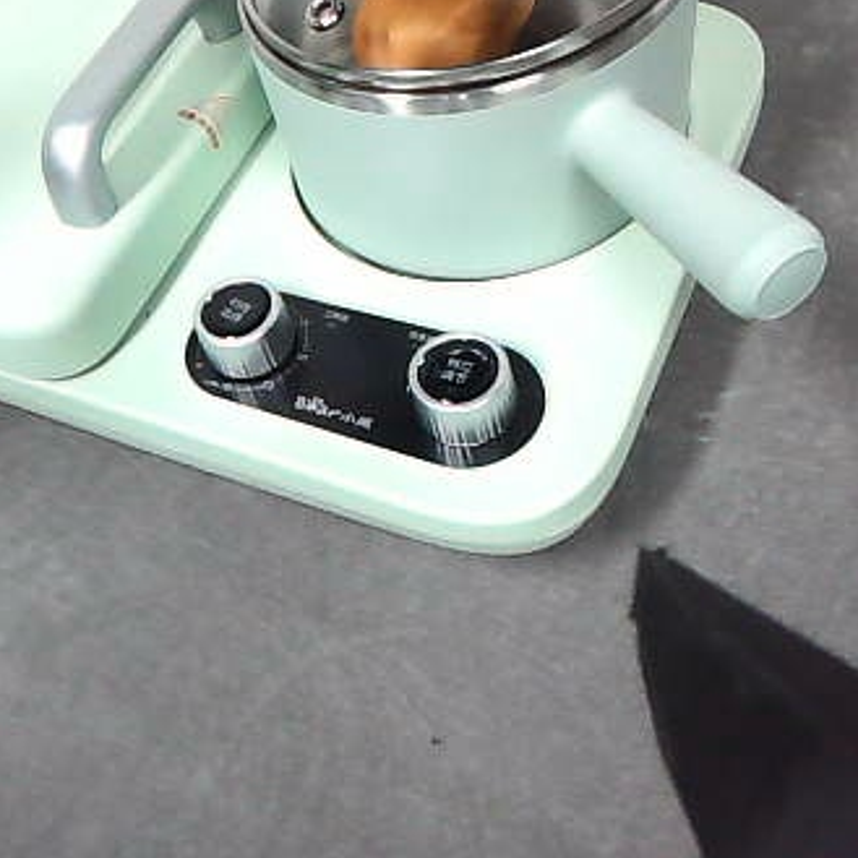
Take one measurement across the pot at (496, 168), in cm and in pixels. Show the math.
Real span ≈ 14.1 cm
Edges: (294, 166), (692, 39)
Span in pixels = √((692 - 294)² + (166 - 39)²) = 418 px
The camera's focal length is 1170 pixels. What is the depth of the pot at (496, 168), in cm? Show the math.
Distance from the camera = focal length × real span / span in pixels = 1170 × 14.1 / 418 = 39.5 cm
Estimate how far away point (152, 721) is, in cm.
41.2
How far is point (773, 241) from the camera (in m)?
0.320
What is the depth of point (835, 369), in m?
0.429
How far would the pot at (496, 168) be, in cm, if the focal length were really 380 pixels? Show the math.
Distance from the camera = focal length × real span / span in pixels = 380 × 14.1 / 418 = 12.8 cm
